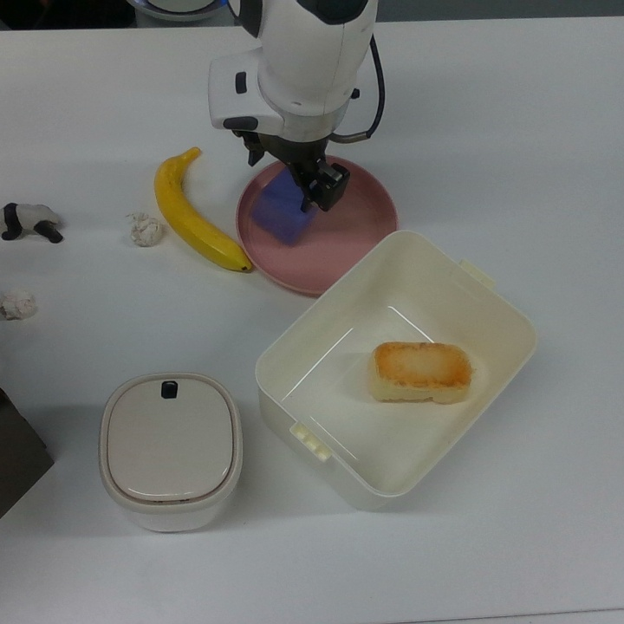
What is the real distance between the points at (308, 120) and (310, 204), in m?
0.193
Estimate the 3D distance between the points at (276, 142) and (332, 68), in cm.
14.7
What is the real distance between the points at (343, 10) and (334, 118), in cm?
14.1
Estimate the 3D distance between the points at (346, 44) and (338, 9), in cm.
3.0
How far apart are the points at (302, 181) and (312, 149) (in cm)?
7.0
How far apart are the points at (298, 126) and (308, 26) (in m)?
0.131
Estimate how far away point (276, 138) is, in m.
0.743
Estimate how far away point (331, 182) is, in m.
0.789
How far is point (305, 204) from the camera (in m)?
0.870
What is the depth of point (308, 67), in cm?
60.8
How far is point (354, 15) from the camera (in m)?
0.568
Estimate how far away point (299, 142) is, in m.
0.733
